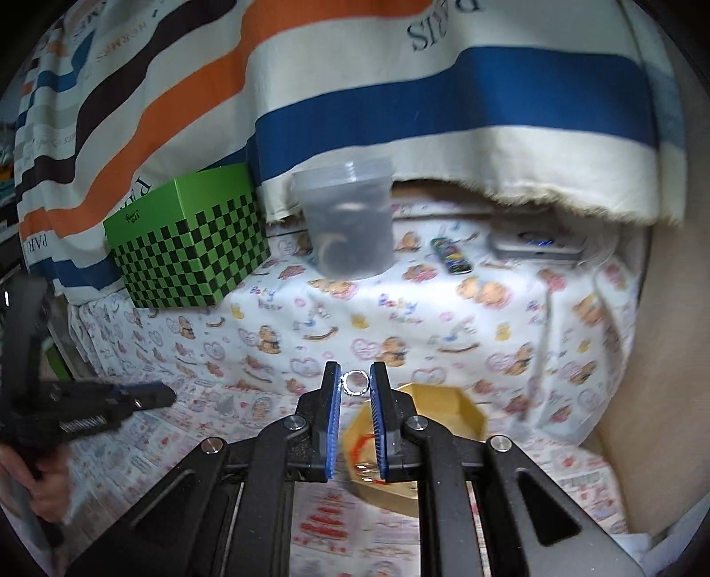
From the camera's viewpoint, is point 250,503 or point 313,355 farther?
point 313,355

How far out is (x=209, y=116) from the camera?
0.257 metres

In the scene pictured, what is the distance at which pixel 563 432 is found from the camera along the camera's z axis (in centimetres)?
24.6

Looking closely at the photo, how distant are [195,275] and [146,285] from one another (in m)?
0.101

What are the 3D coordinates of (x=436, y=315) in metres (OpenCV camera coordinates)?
(0.067, 0.014, 0.218)

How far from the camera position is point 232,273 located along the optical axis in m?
0.274

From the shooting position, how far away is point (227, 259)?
266mm

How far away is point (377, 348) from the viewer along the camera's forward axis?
25.9 cm

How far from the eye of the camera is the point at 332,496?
192mm

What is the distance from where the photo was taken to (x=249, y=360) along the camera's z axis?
307mm

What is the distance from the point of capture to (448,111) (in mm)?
195

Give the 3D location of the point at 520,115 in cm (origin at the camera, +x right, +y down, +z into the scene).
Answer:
(10.8, -11.9, 12.3)

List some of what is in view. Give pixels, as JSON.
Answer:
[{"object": "red cord bracelet", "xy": [362, 444]}, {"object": "thin silver ring", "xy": [356, 382]}]

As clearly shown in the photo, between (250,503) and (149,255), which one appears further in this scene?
(149,255)

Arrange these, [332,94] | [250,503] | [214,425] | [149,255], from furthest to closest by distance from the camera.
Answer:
[214,425] → [149,255] → [332,94] → [250,503]

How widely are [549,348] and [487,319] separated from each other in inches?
2.76

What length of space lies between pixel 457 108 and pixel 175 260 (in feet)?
0.991

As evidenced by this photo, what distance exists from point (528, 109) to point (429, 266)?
16.4 centimetres
